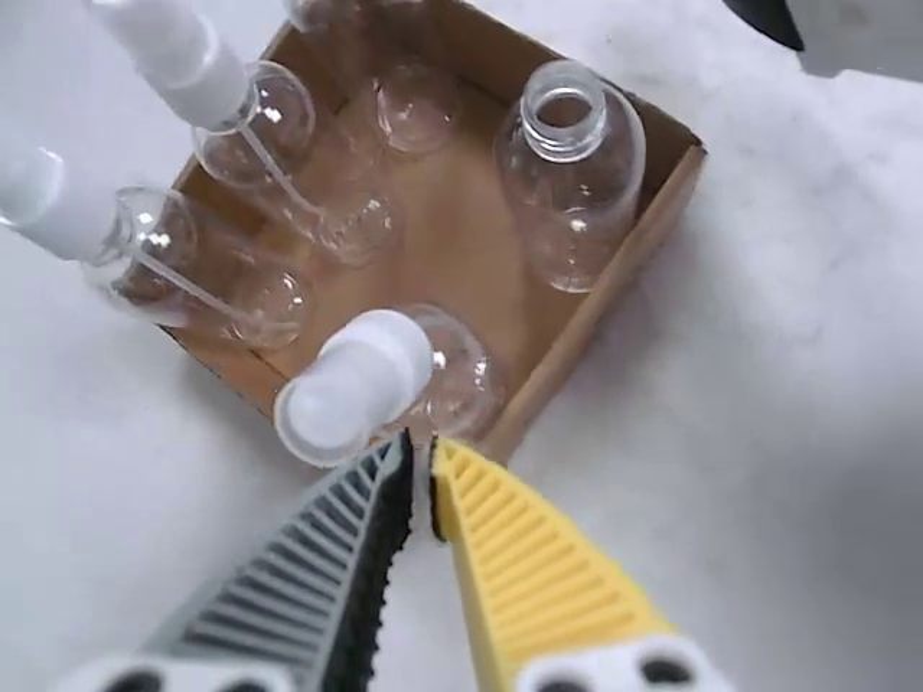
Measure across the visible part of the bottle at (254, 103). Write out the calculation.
Actual size ~ 3.7 cm
Opposite edges: (198, 158), (289, 71)
Apparent size = sqrt((289 - 198)**2 + (158 - 71)**2) = 126 px
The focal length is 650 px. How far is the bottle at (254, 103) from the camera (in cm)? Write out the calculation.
Depth = focal length * actual size / apparent size = 650 * 3.7 / 126 = 19.1 cm
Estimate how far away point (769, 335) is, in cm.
23.9
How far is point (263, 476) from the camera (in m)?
0.272
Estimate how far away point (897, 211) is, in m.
0.238
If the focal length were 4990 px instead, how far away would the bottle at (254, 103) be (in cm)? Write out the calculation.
Depth = focal length * actual size / apparent size = 4990 * 3.7 / 126 = 146.5 cm
